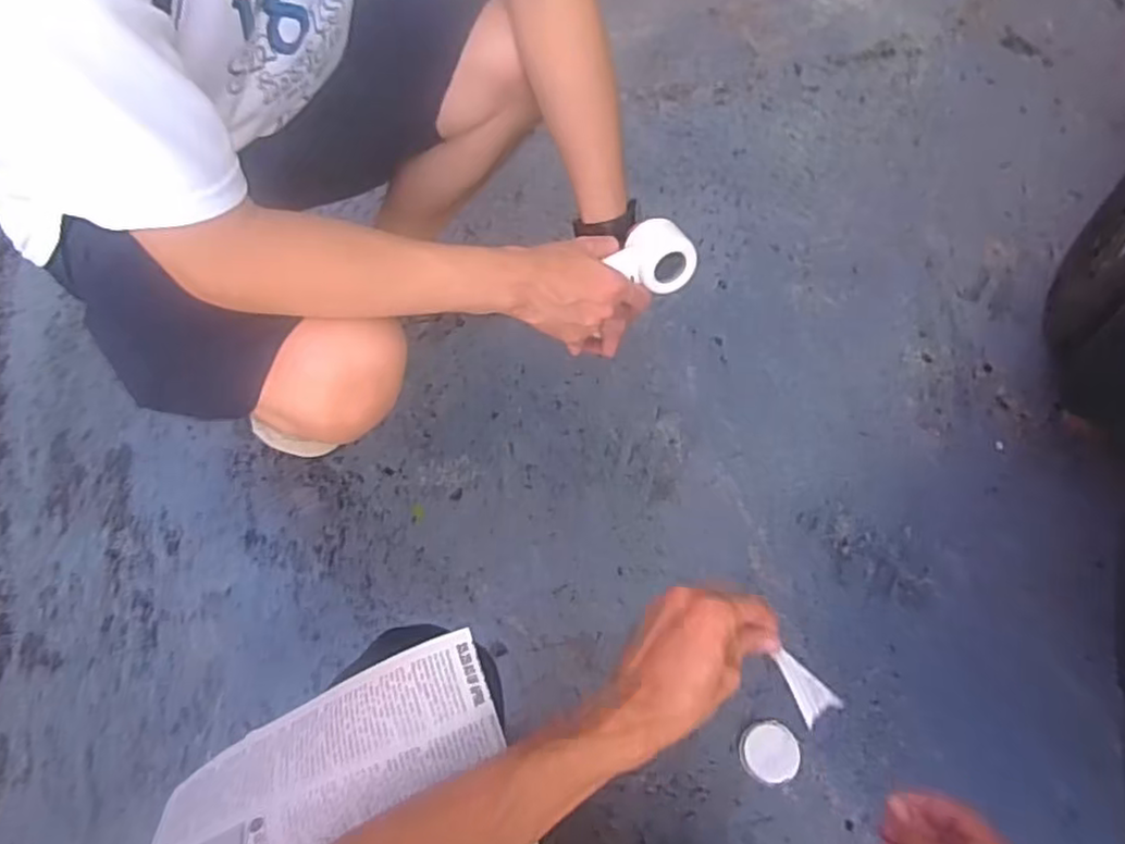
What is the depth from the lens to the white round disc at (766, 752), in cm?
82.0
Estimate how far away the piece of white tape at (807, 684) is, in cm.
51.9
